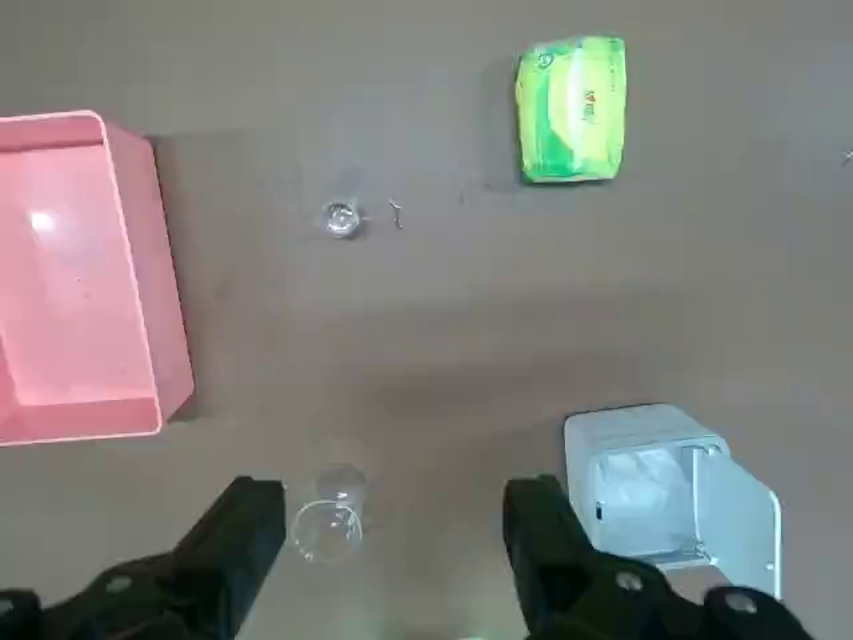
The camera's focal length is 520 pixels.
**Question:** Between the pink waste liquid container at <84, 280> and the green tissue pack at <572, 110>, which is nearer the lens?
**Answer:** The green tissue pack

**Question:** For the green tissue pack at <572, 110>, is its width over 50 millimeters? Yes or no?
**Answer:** Yes

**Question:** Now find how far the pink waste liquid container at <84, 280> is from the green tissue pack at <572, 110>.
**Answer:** 577 millimeters

